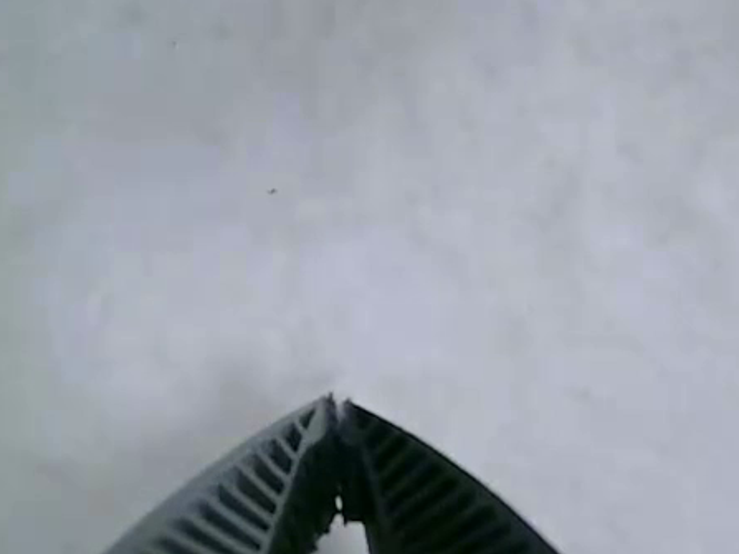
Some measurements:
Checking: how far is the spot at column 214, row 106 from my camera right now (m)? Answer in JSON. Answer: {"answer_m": 0.180}
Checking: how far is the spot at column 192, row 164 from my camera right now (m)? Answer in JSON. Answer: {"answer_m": 0.179}
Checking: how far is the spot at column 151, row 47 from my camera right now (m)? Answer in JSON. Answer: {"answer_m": 0.185}
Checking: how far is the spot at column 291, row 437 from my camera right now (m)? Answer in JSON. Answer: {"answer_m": 0.121}
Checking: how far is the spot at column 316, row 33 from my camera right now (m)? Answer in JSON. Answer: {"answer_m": 0.178}
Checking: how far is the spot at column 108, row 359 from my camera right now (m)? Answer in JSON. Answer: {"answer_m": 0.176}
